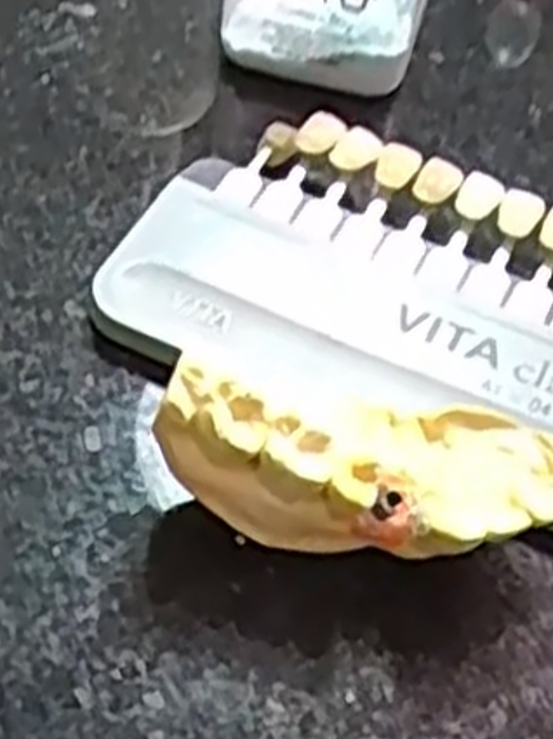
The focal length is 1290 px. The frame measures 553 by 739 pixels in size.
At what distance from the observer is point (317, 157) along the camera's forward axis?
0.253 meters

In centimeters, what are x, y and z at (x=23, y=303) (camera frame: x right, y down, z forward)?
(-4.5, -1.2, 22.8)

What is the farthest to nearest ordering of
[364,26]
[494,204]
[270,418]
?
[364,26], [494,204], [270,418]

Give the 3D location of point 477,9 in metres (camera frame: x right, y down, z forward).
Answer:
(0.047, -0.085, 0.304)

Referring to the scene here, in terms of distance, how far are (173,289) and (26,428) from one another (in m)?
0.036

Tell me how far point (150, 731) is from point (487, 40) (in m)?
0.183

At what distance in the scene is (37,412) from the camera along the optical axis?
0.695ft

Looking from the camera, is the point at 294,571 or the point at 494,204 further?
the point at 494,204

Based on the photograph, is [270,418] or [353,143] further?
[353,143]

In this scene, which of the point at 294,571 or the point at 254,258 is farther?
the point at 254,258

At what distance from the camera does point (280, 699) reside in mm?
185

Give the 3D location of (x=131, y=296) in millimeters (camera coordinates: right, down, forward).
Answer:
(-25, -13, 224)

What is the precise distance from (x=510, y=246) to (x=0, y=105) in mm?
107

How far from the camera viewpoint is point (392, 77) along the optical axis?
273 mm

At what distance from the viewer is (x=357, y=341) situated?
0.733ft

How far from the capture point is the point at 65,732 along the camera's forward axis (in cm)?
17.7

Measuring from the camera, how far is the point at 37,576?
0.193 meters

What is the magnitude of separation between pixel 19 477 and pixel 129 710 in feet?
0.142

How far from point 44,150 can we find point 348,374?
0.082m

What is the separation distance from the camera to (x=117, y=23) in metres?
0.286

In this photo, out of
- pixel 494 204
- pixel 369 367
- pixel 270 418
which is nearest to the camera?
pixel 270 418

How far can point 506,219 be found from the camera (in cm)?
24.6

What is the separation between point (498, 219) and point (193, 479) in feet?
0.300
